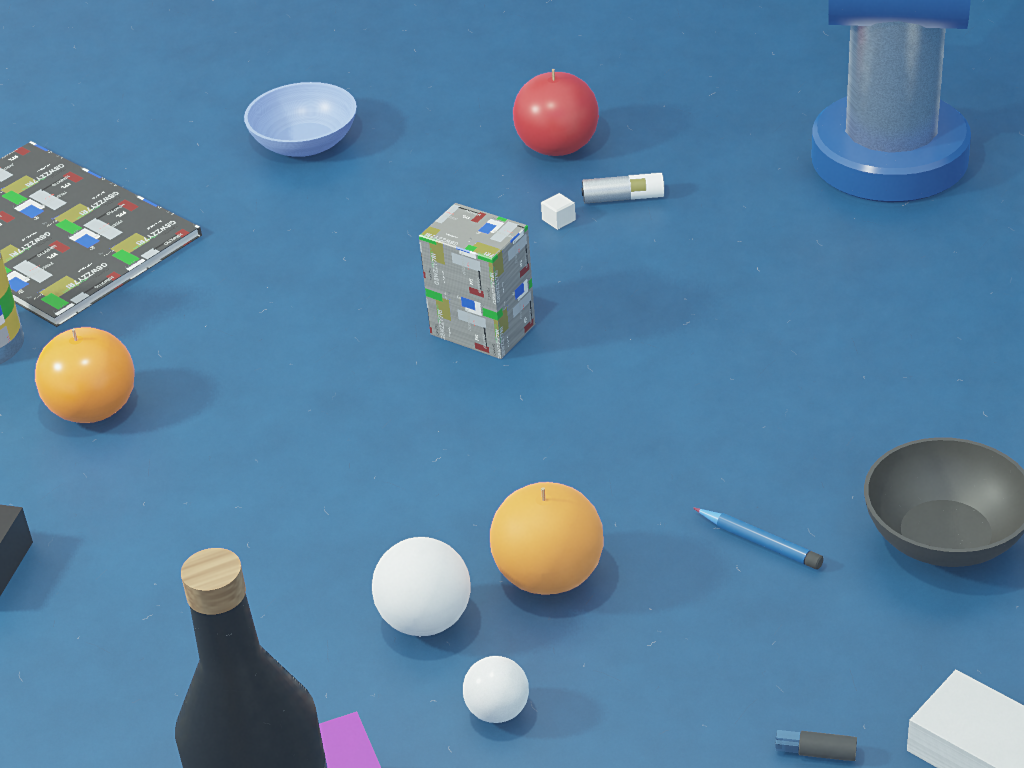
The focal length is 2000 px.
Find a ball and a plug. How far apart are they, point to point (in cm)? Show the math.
Ball: at (421, 586), depth ≈ 132.1 cm
Plug: at (817, 744), depth ≈ 125.2 cm
Offset in the image plane ≈ 26.7 cm
Depth offset = 132.1 − 125.2 = 6.9 cm
Total distance = √(offset in the image plane² + depth offset²) = √(26.7² + 6.9²) = 27.6 cm
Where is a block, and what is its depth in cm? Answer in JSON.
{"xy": [558, 211], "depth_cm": 171.4}
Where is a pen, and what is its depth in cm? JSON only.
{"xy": [764, 538], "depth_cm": 140.2}
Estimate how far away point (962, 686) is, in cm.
125.8
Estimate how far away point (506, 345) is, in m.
1.592
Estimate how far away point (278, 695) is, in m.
1.041
